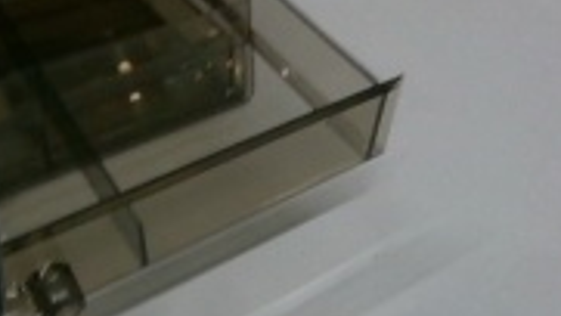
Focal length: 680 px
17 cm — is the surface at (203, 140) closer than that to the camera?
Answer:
no
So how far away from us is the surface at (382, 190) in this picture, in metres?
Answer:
0.235 m
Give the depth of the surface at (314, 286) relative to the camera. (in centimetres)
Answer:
20.4 cm
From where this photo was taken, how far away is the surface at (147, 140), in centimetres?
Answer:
24.7 cm
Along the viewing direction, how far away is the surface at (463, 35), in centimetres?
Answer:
30.9 cm
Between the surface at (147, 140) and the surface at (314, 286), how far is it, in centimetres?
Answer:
8.6 cm
